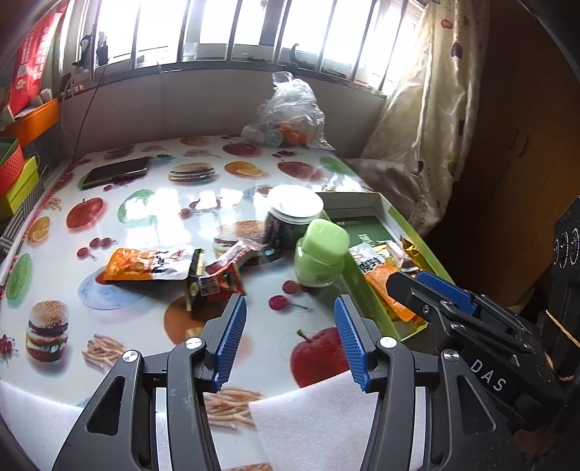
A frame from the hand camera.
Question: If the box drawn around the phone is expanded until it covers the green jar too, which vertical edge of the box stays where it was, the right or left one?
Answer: Left.

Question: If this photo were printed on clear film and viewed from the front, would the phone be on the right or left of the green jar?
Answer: Left.

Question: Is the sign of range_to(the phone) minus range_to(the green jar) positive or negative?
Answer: Positive.

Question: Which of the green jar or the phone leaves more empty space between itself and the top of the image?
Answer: The green jar.

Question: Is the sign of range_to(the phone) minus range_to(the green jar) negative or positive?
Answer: Positive.

